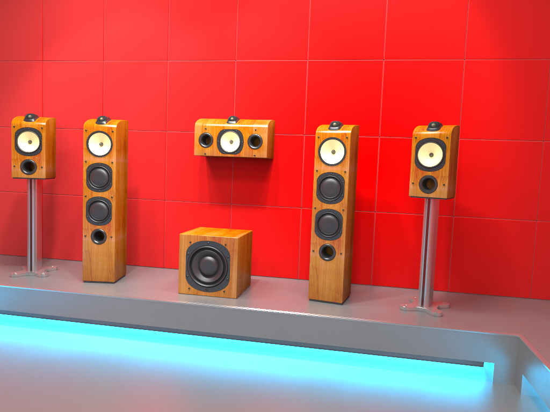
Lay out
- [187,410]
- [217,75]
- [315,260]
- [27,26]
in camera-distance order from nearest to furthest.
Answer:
[187,410] < [315,260] < [217,75] < [27,26]

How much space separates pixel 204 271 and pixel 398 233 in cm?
131

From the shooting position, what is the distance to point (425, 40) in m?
3.05

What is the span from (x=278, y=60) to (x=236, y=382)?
2.09 m

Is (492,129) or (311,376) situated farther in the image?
(492,129)

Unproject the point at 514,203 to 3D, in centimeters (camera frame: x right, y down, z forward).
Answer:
(152, -2, 302)

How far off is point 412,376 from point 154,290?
154 cm

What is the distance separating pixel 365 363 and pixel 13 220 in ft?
9.45

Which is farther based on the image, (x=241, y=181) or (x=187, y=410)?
(x=241, y=181)

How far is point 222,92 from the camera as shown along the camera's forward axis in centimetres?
333

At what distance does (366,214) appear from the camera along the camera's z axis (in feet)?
10.5

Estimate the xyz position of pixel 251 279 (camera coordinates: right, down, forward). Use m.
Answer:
(-0.16, 0.50, 3.27)

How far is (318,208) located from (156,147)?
138 cm

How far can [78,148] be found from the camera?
11.7ft

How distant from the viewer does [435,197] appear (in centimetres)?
257

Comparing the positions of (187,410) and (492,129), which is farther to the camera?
(492,129)

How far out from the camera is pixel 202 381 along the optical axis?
2.26m

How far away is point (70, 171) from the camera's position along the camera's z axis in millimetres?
3595

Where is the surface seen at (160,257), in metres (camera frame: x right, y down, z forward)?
(-0.84, 0.38, 3.51)

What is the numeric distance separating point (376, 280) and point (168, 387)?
62.9 inches

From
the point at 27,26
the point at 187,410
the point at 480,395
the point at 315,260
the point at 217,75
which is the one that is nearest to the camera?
the point at 187,410

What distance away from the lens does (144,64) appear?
11.2ft

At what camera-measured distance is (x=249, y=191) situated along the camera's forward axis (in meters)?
3.34
